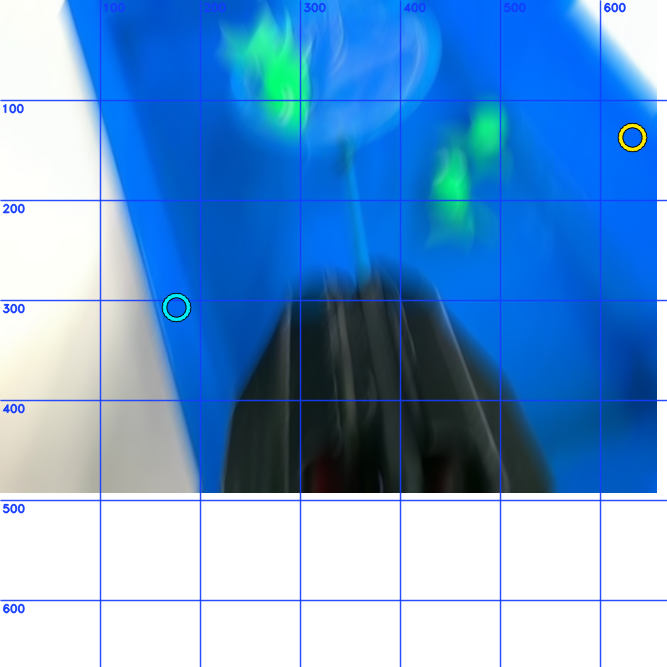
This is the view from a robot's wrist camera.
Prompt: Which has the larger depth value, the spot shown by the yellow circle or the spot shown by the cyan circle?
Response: The spot shown by the yellow circle.

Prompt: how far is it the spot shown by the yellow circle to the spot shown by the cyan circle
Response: 6.8 inches.

